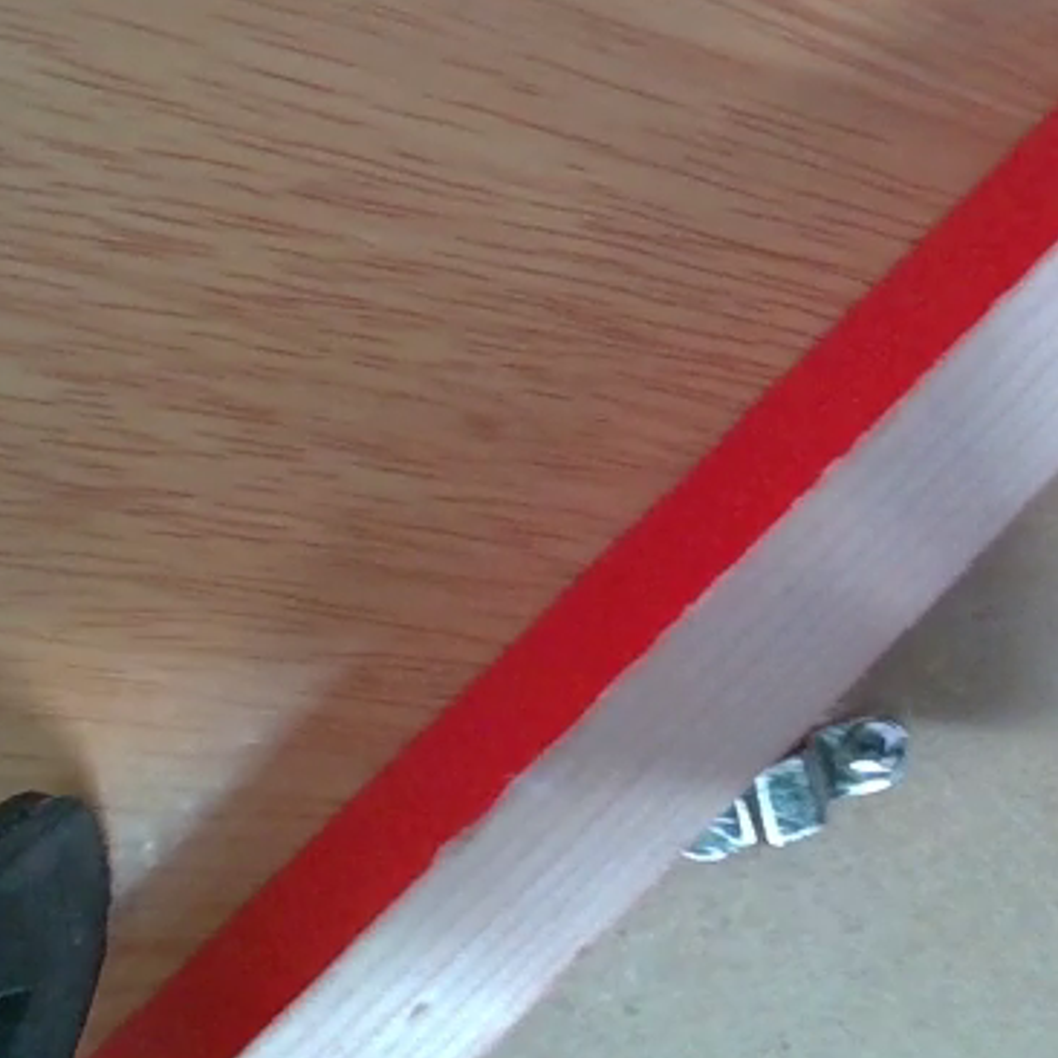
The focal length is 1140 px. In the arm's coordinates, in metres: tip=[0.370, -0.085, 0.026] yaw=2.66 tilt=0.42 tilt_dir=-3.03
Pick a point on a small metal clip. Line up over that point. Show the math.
Small metal clip: at (851, 758)
Spot straight below the gripper: (628, 863)
Gap right in the picture: about 0.026 m
Gap up in the picture: about 0.001 m
Picture right, in the arm's axes = (cos(yaw), sin(yaw)) = (cos(2.66), sin(2.66)) = (-0.886, 0.463)
Picture up, in the arm's axes = (-sin(yaw), cos(yaw)) = (-0.463, -0.886)
Move = gap right * picture right + gap up * picture up = 0.026 * (-0.886, 0.463) + 0.001 * (-0.463, -0.886) = (-0.023, 0.011) m
New position = tip + move = (0.370, -0.085) + (-0.023, 0.011) = (0.347, -0.074) m
Distance to move = sqrt((-0.023)^2 + 0.011^2) = 0.025 m
Lined up to begin with (within 0.02 m)? 0.025 >= 0.02, so no
